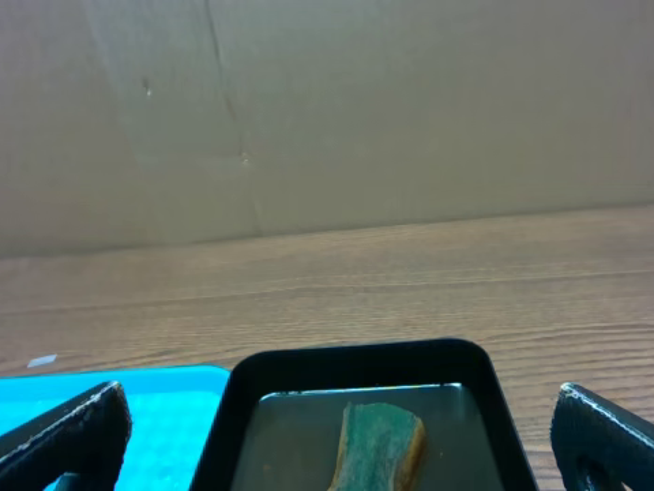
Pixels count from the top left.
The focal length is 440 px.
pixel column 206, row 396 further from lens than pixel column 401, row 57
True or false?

False.

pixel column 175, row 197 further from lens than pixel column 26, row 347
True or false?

True.

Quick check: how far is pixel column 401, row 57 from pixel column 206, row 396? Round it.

43cm.

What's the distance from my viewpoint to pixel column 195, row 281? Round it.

56cm.

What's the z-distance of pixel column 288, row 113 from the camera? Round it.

57cm.

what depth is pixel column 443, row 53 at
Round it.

52cm.

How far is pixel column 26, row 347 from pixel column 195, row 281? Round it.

19cm.

